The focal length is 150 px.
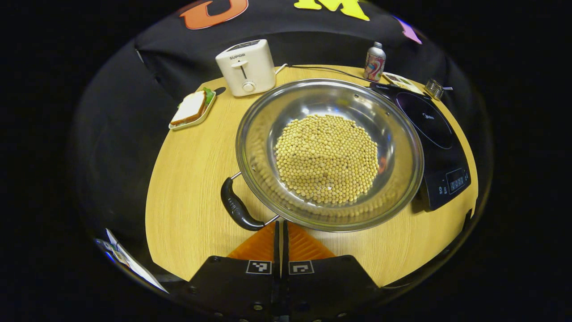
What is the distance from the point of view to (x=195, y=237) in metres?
0.182

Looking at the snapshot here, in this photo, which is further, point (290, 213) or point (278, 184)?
point (278, 184)

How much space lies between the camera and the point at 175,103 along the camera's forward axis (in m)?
0.501

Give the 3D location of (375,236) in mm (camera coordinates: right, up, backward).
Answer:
(136, -125, -157)

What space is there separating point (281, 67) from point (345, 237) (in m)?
0.581

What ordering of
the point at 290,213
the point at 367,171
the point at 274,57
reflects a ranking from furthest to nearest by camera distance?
the point at 274,57 > the point at 367,171 > the point at 290,213

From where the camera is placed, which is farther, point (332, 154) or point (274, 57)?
point (274, 57)

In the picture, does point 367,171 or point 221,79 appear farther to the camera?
point 221,79

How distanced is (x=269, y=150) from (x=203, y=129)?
0.690 ft

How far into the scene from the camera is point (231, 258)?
2.62 inches

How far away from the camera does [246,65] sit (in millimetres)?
242

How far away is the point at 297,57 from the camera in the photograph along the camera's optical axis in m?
0.440

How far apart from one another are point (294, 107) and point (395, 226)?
11.64 inches

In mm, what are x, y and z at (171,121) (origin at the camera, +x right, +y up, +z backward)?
(-318, 134, -291)

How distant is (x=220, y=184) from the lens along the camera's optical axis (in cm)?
22.9

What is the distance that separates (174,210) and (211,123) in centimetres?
24.5

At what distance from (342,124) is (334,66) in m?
0.380

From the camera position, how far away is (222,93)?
14.86 inches

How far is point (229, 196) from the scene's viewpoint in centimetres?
15.5

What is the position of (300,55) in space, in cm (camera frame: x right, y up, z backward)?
(6.6, 50.8, -42.9)

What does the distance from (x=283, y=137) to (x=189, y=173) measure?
20.7cm

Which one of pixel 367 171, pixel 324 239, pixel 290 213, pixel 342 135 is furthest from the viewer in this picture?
pixel 342 135

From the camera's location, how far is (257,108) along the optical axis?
0.204 metres
